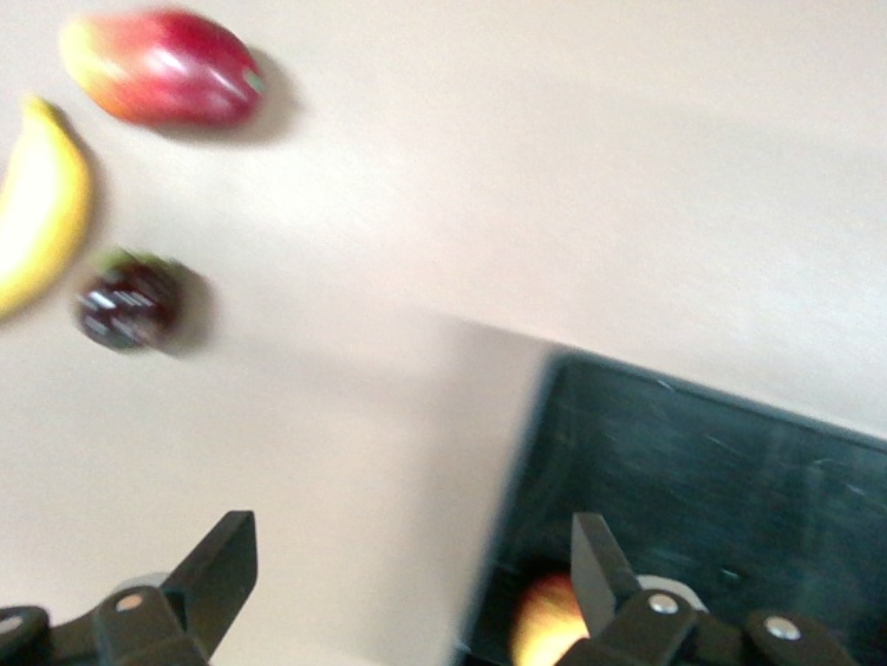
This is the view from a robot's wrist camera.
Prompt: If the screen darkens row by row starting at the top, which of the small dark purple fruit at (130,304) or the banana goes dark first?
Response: The banana.

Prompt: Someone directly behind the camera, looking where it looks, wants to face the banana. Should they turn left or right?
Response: Left.

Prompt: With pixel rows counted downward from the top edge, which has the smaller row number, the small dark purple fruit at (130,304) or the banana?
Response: The banana.

